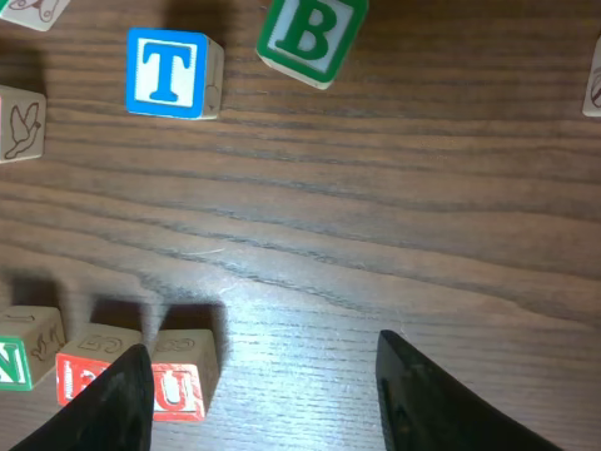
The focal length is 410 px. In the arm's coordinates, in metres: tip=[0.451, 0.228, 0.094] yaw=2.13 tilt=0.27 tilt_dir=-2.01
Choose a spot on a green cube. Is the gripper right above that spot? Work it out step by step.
Green cube: at (311, 29)
Where the gripper would land: (285, 256)
Error right in the image ≈ 0.009 m
Error up in the image ≈ 0.090 m
Image right, in the arm's axes = (cos(yaw), sin(yaw)) = (cos(2.13), sin(2.13)) = (-0.531, 0.848)
Image up, in the arm's axes = (-sin(yaw), cos(yaw)) = (-0.848, -0.531)
Move = error right × image right + error up × image up = 0.009 × (-0.531, 0.848) + 0.090 × (-0.848, -0.531) = (-0.081, -0.040) m
Goal = tip + move = (0.451, 0.228) + (-0.081, -0.040) = (0.370, 0.188) m
Length of the move = √((-0.081)² + (-0.040)²) = 0.090 m
Lined up (within 0.02 m)? 0.090 ≥ 0.02, so no
